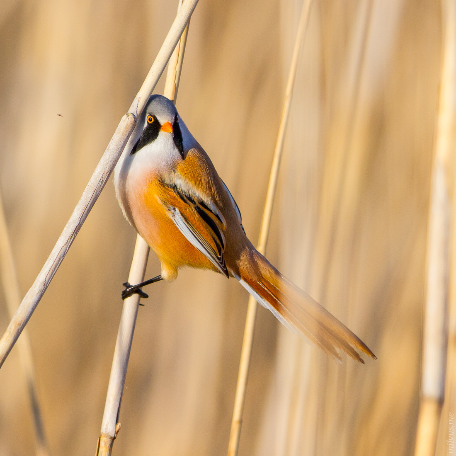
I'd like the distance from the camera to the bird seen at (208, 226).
26.2 cm
